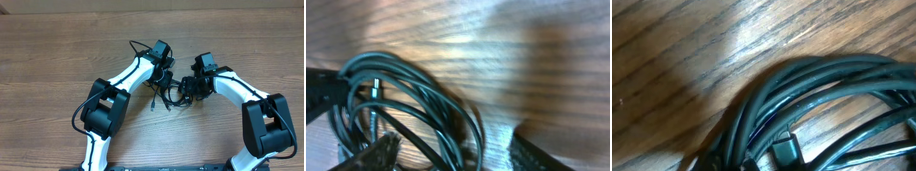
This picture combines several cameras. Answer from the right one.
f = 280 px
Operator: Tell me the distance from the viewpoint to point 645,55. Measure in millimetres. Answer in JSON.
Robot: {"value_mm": 86}
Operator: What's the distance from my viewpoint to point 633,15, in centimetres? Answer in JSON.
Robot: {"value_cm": 8.1}
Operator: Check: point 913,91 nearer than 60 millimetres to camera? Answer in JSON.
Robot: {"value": false}
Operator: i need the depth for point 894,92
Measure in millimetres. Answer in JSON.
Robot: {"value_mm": 123}
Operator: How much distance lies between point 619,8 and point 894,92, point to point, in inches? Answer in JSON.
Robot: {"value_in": 4.4}
